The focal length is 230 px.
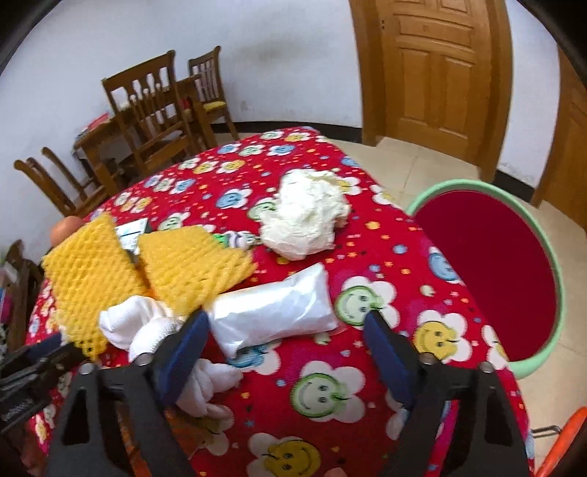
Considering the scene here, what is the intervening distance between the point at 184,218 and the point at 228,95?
2.168 m

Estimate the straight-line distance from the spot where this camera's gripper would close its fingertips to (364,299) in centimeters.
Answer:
4.6

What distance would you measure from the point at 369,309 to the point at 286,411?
0.245 ft

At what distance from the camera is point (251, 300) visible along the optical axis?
0.365 ft

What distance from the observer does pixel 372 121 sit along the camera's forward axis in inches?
50.63

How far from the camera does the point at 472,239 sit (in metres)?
0.262

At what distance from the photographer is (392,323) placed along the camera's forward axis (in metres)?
0.117

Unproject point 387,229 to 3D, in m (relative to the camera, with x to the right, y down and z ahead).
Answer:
(0.076, -0.017, 0.163)

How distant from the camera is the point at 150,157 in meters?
0.951

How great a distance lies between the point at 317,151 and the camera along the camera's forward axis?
27.3cm

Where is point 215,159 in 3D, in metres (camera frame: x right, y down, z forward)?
(-0.114, -0.143, 0.321)

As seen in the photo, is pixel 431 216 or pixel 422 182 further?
pixel 422 182

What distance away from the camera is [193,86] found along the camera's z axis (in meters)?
1.009

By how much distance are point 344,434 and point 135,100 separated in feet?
4.182

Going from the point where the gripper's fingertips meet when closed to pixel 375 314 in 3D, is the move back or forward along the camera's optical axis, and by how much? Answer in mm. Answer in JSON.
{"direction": "back", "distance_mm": 28}

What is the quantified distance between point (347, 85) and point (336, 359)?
1.628 metres

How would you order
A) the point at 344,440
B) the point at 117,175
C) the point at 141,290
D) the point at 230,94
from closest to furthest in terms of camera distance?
the point at 344,440 < the point at 141,290 < the point at 117,175 < the point at 230,94

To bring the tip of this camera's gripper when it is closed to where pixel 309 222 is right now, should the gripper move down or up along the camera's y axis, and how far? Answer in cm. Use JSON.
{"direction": "up", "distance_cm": 5.4}

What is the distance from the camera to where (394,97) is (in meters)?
1.212

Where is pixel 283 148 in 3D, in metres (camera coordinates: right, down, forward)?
(-0.007, -0.147, 0.301)

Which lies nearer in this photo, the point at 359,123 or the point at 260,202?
the point at 260,202

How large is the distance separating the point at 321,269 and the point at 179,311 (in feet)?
0.253

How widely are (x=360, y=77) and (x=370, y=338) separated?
5.102ft

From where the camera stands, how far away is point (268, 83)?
147.5 cm

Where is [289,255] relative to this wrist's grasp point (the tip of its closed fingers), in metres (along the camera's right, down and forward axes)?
(0.000, -0.034, 0.017)

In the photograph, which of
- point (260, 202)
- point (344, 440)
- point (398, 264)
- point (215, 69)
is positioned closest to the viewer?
point (344, 440)
